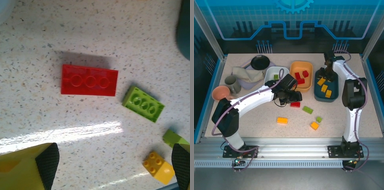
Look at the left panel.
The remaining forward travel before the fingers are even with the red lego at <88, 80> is 9.4 centimeters.
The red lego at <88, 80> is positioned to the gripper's left.
